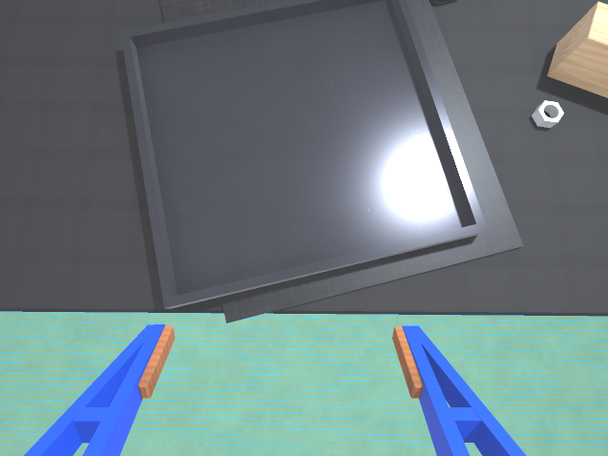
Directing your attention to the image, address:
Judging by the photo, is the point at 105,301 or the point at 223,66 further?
the point at 223,66

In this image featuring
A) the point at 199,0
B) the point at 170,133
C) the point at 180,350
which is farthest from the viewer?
the point at 180,350

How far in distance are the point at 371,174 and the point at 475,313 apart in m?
0.115

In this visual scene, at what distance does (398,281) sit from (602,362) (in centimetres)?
102.0

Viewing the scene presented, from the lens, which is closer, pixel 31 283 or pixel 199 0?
pixel 31 283

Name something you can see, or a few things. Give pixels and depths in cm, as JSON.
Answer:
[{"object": "nut", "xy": [551, 110], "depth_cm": 27.3}, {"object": "tray", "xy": [291, 144], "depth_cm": 26.1}]

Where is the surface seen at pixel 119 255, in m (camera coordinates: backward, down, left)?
(-0.248, 0.018, 0.122)

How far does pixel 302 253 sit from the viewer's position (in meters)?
0.245

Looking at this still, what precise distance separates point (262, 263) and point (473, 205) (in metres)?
0.142

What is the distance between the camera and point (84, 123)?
26.8 centimetres

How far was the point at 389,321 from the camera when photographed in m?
0.951

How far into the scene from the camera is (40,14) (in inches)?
11.30

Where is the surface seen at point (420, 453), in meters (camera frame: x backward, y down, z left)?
(-0.887, 0.535, -0.276)

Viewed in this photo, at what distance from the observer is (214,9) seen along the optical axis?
0.944ft

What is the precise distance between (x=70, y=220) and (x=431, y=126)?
0.847ft

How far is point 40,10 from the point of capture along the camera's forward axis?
0.944ft

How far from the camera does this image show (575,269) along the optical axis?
25.1 cm

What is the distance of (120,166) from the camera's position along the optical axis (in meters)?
0.262
